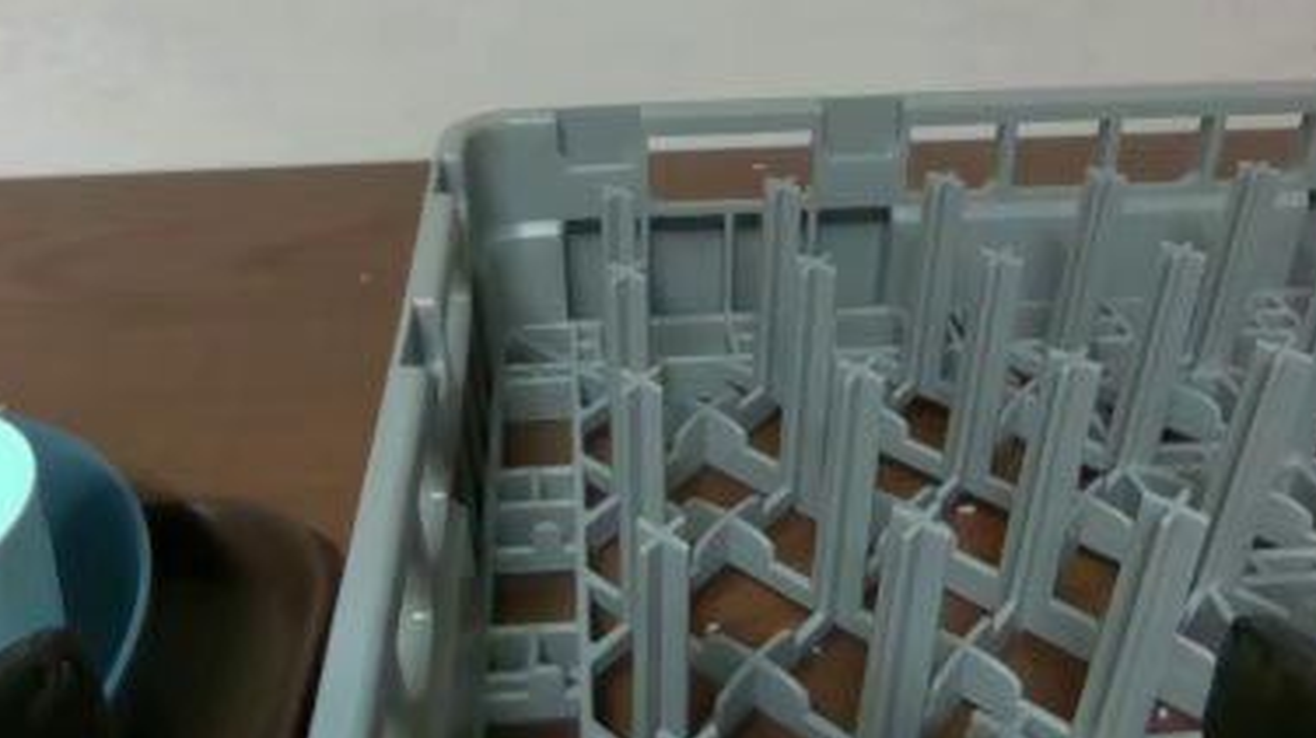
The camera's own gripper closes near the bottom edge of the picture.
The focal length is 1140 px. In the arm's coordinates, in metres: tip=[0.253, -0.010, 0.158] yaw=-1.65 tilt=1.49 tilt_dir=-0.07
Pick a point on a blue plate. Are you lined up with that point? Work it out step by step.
Blue plate: pixel (99, 536)
Spot straight below the gripper: below the image
Offset right in the image ≈ -0.149 m
Offset up in the image ≈ 0.166 m
Image right, in the arm's axes = (cos(yaw), sin(yaw)) = (cos(-1.65), sin(-1.65)) = (-0.079, -0.997)
Image up, in the arm's axes = (-sin(yaw), cos(yaw)) = (0.997, -0.079)
Move = offset right × image right + offset up × image up = -0.149 × (-0.079, -0.997) + 0.166 × (0.997, -0.079) = (0.177, 0.135) m
New position = tip + move = (0.253, -0.010) + (0.177, 0.135) = (0.430, 0.125) m
Length of the move = √(0.177² + 0.135²) = 0.223 m
Lined up (within 0.02 m)? 0.223 ≥ 0.02, so no
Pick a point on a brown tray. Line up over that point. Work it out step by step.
Brown tray: pixel (246, 568)
Spot straight below the gripper: below the image
Offset right in the image ≈ -0.126 m
Offset up in the image ≈ 0.196 m
Image right, in the arm's axes = (cos(yaw), sin(yaw)) = (cos(-1.65), sin(-1.65)) = (-0.079, -0.997)
Image up, in the arm's axes = (-sin(yaw), cos(yaw)) = (0.997, -0.079)
Move = offset right × image right + offset up × image up = -0.126 × (-0.079, -0.997) + 0.196 × (0.997, -0.079) = (0.205, 0.110) m
New position = tip + move = (0.253, -0.010) + (0.205, 0.110) = (0.458, 0.100) m
Length of the move = √(0.205² + 0.110²) = 0.233 m
Lined up before moving (within 0.02 m)? 0.233 ≥ 0.02, so no
